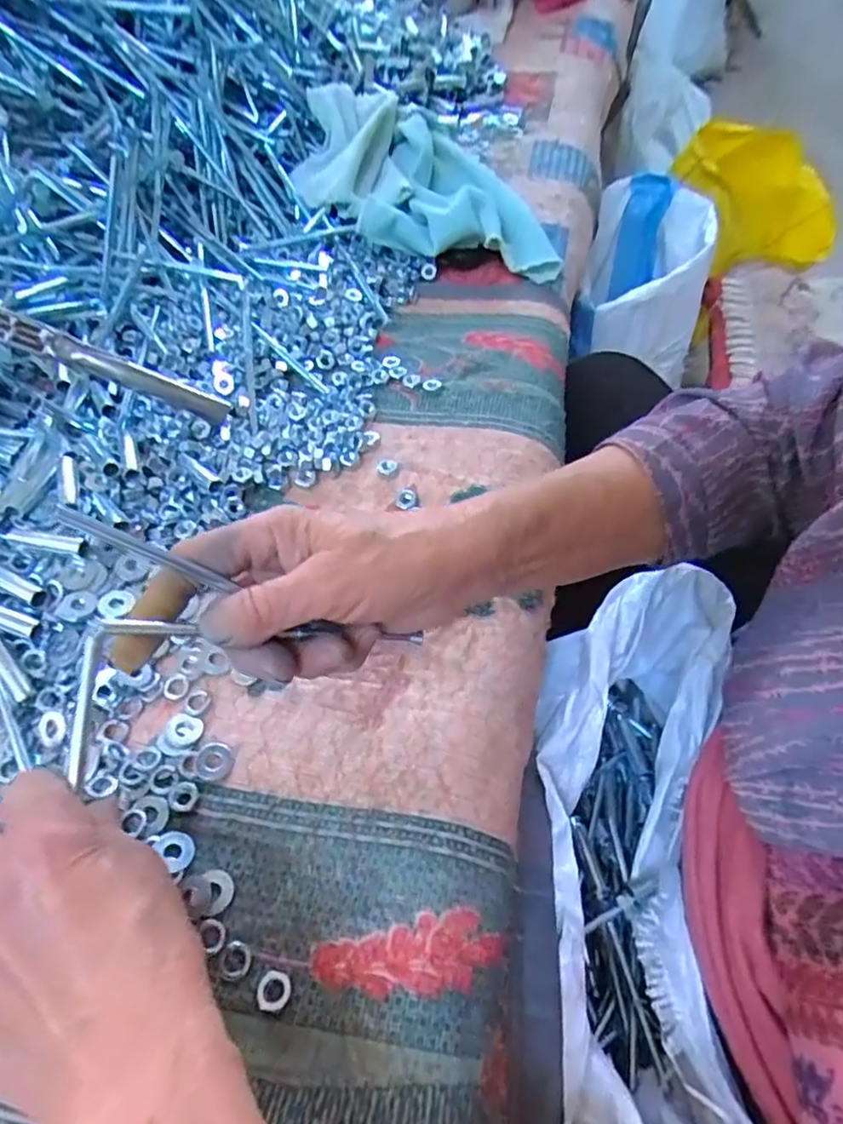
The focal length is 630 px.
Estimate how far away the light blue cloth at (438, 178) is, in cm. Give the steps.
Endpoints: (314, 116), (558, 255)
Real size ~ 25.4 cm
Size in pixels = sqrt((558 - 314)**2 + (255 - 116)**2) = 281 px
Depth = focal length * real size / size in pixels = 630 * 25.4 / 281 = 56.9 cm
